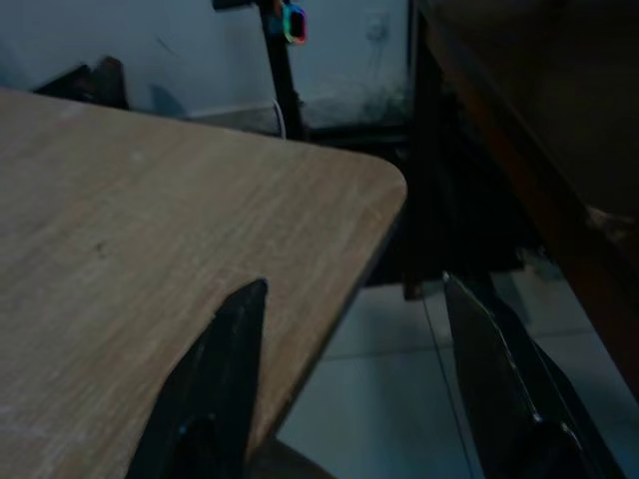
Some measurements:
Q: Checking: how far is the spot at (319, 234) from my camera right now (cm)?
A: Its depth is about 17.3cm.
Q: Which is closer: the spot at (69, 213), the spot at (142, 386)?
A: The spot at (142, 386) sits closer.
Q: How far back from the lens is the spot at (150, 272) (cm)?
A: 17.1cm or so.
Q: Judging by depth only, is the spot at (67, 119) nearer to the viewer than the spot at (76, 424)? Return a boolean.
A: False
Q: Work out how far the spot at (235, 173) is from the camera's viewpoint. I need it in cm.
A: The spot at (235, 173) sits about 21.7cm away.
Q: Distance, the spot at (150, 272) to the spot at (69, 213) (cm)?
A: I'd say 7.6cm.
